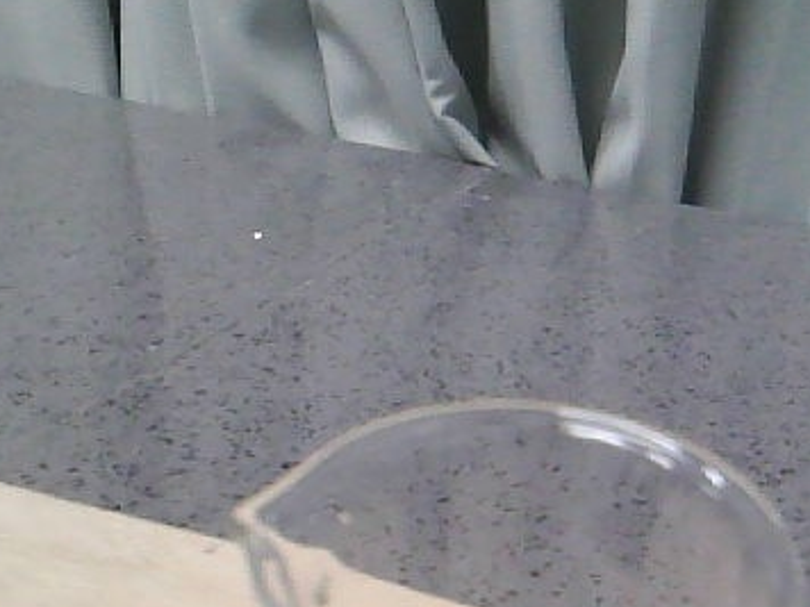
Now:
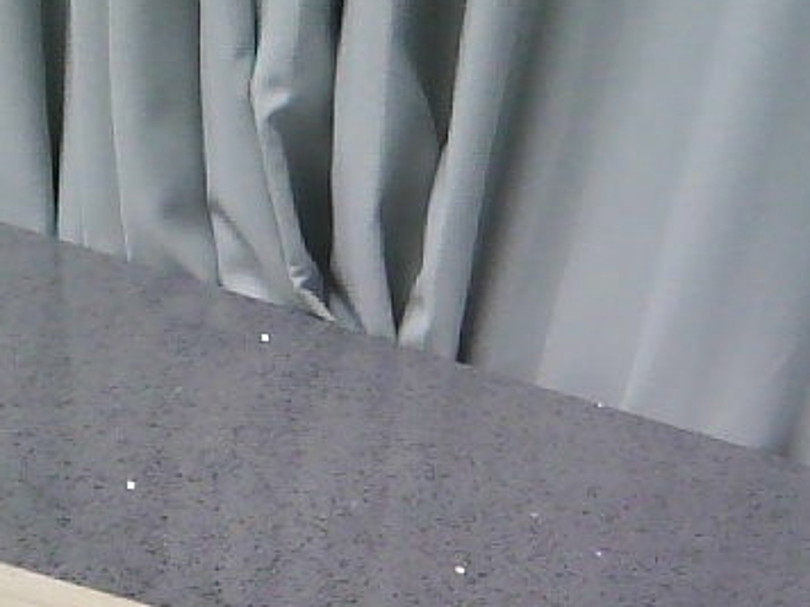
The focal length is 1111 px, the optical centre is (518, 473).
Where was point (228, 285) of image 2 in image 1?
[346, 133]
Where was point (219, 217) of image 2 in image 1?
[328, 32]
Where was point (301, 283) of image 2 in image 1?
[445, 106]
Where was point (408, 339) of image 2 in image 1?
[607, 176]
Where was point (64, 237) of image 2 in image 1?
[128, 97]
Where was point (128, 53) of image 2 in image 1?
out of view
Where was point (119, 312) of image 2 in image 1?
[186, 163]
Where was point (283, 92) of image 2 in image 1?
out of view
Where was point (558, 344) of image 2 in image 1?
out of view
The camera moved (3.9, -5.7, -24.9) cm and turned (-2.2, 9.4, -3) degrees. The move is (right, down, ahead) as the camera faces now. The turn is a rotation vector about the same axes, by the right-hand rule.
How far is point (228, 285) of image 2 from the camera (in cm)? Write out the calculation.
Match in image 1: (346, 133)
Lens distortion: small
Without the rotation = (346, 133) rotated by (2.2, -9.4, 3) degrees = (170, 57)
Disparity in y = 57 - 285 = -228 px
Pixels from centre = 57 - 473 = -416 px
Depth = (focal length × move down - pixels from centre × move ahead) / disparity = (1111 × (-5.7) - (-416) × (-24.9)) / (-228) = (-6332.7 - 10358.4) / (-228) = -16691.1 / (-228) = 73.2 cm
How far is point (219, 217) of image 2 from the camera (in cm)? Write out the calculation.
Match in image 1: (328, 32)
Lens distortion: small
Without the rotation = (328, 32) rotated by (2.2, -9.4, 3) degrees = (155, -53)
Disparity in y = -53 - 217 = -270 px
Pixels from centre = -53 - 473 = -526 px
Depth = (focal length × move down - pixels from centre × move ahead) / disparity = (1111 × (-5.7) - (-526) × (-24.9)) / (-270) = (-6332.7 - 13097.4) / (-270) = -19430.1 / (-270) = 72.0 cm
